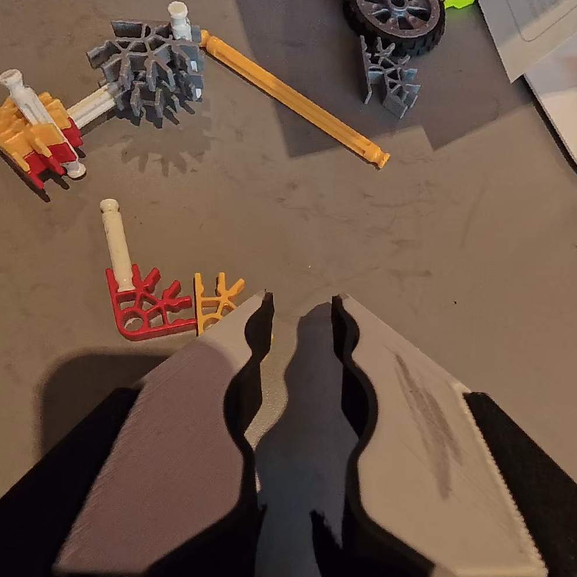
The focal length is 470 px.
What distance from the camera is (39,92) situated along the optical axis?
0.18 metres

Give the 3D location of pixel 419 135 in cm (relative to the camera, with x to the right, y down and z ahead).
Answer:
(5.5, -6.0, 20.0)

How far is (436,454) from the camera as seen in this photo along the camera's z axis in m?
0.08

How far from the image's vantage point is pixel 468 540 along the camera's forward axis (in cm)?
6.2

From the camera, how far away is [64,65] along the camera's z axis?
0.19m

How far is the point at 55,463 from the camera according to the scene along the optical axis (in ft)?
0.25

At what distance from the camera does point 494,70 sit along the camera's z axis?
0.22 m

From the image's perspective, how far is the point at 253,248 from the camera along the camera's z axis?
0.555 ft

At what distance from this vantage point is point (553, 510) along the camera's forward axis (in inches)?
2.59

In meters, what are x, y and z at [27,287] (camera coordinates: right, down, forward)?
(-0.081, 0.002, 0.152)

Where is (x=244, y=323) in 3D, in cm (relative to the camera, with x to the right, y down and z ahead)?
(-1.0, 1.0, 11.6)

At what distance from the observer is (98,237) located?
0.16m
